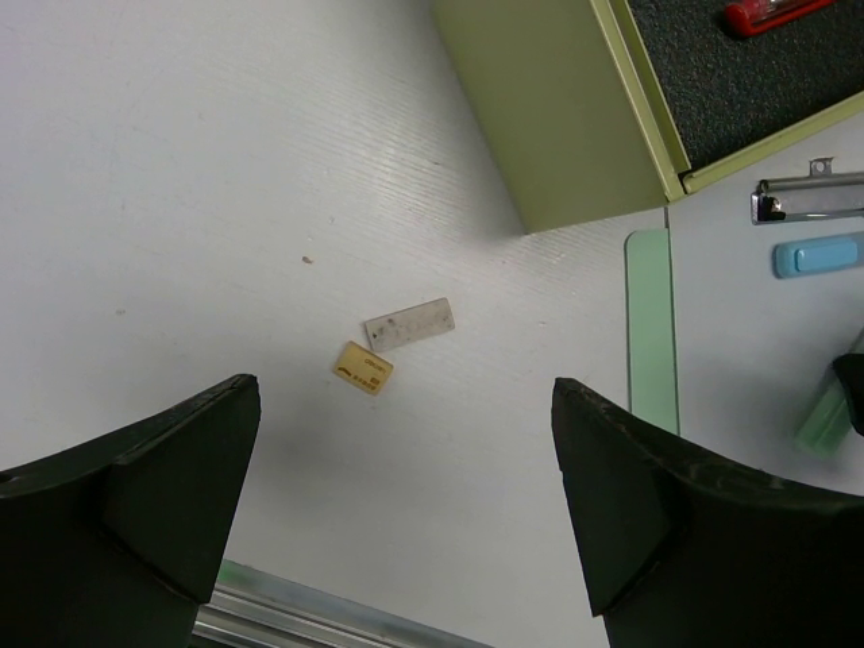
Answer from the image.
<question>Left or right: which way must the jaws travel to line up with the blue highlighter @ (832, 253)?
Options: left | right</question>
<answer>right</answer>
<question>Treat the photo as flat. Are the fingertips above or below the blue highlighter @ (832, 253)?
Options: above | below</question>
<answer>below</answer>
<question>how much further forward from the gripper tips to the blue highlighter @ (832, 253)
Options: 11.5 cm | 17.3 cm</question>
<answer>17.3 cm</answer>
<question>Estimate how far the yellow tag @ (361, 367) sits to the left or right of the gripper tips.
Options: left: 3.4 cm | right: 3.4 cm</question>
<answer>left: 3.4 cm</answer>
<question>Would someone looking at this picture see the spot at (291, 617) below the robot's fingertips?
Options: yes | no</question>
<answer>yes</answer>
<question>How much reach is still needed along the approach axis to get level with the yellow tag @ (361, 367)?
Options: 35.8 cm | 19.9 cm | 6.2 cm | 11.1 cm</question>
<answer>11.1 cm</answer>
